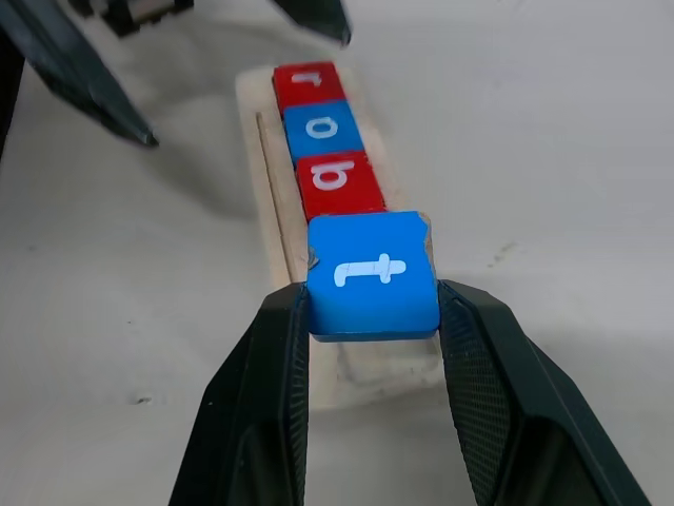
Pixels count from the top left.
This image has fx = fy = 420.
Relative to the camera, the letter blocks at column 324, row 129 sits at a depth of 18 centimeters.
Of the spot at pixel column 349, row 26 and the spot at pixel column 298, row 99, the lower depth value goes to the spot at pixel column 349, row 26.
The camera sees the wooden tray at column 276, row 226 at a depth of 17 centimeters.
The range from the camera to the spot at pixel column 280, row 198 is 18 centimeters.
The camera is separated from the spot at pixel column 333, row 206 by 16 centimeters.
